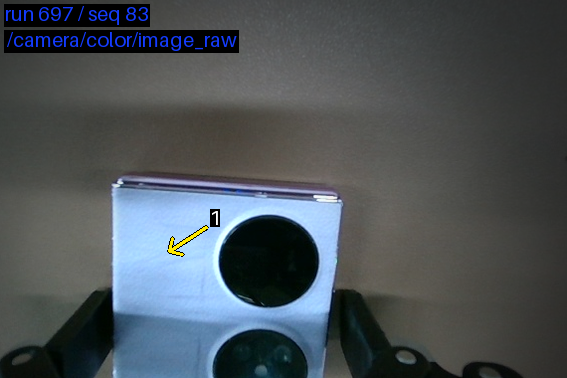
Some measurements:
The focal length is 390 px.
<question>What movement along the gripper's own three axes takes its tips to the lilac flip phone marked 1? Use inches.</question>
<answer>Left 0.6 inches; up 1.4 inches; back 1.5 inches</answer>
